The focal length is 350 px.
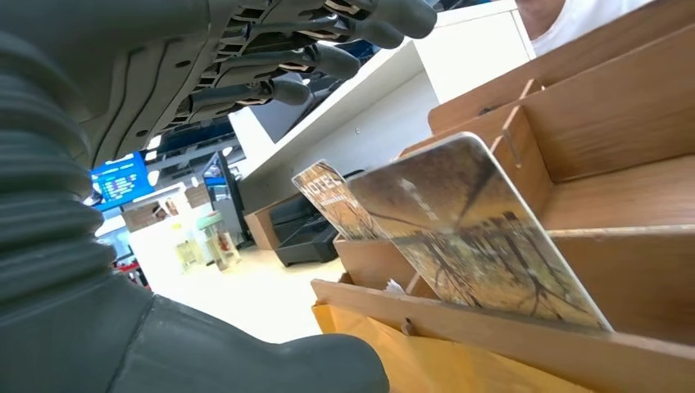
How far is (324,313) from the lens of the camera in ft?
0.662

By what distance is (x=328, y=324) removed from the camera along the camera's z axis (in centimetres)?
20.2

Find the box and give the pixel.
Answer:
(591, 124)
